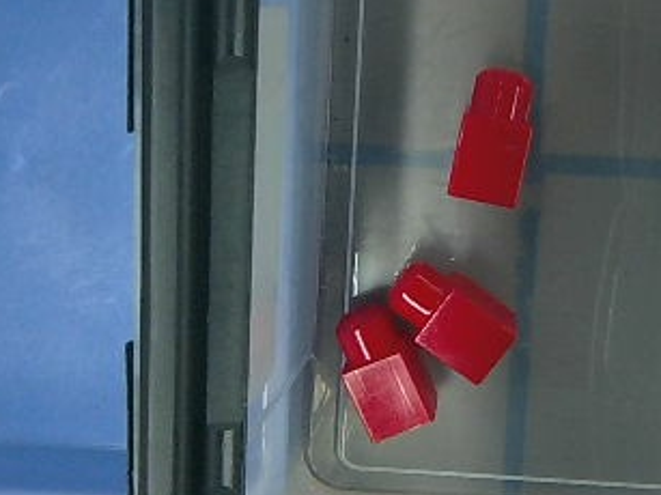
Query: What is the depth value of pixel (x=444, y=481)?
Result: Roughly 19.8 in.
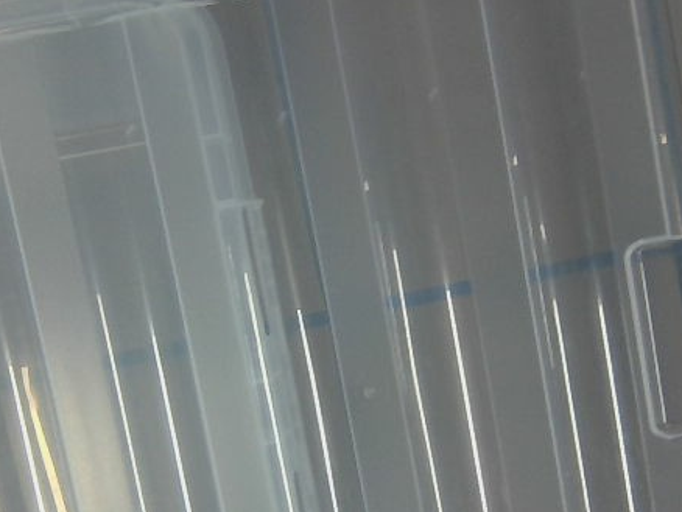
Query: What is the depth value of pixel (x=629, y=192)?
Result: Roughly 19.3 in.
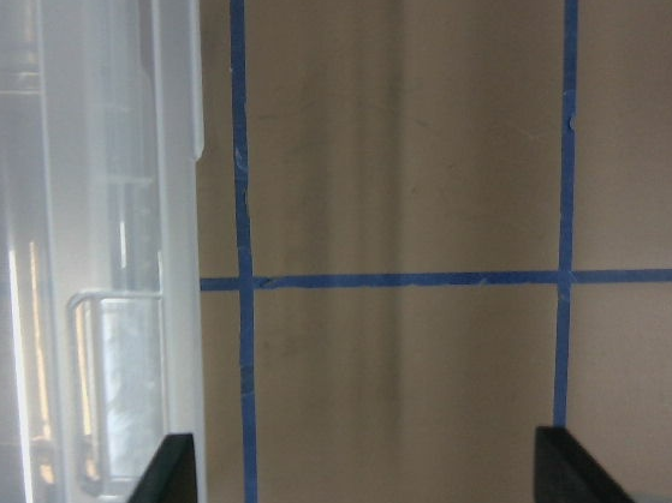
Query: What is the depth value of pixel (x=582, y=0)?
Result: Roughly 15.7 in.
